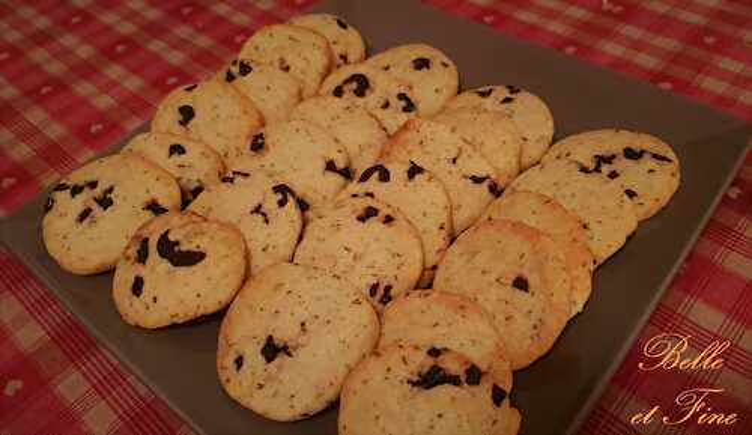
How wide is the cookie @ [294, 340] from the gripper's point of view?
56 millimeters
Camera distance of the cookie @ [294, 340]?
290 millimeters
